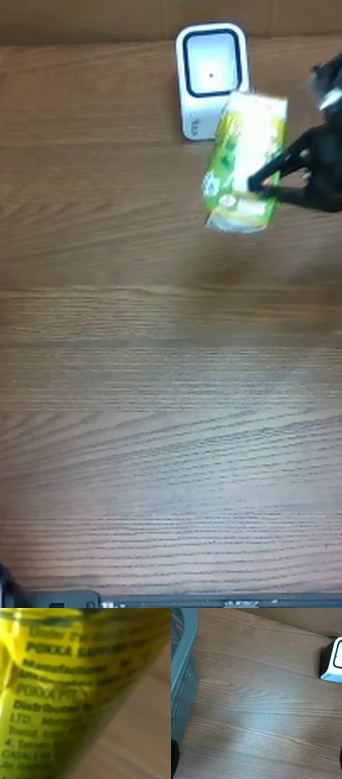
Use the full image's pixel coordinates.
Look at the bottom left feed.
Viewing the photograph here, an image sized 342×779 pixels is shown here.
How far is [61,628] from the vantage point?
0.177ft

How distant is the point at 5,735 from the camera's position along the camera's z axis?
0.061 meters

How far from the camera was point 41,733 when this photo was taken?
0.061m

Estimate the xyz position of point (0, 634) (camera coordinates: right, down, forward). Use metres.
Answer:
(-0.012, -0.009, 0.056)

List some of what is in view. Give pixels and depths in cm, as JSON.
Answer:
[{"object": "yellow-and-green Pokka drink carton", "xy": [18, 652], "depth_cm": 5.5}]

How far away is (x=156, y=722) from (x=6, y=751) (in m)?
0.342

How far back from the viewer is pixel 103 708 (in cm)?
6.5

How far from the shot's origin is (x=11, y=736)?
0.199 ft

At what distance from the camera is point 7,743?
6.1cm

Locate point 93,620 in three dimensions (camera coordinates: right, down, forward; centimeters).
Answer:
(0.1, -1.0, 5.4)

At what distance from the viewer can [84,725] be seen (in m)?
0.064

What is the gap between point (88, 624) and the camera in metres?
0.054
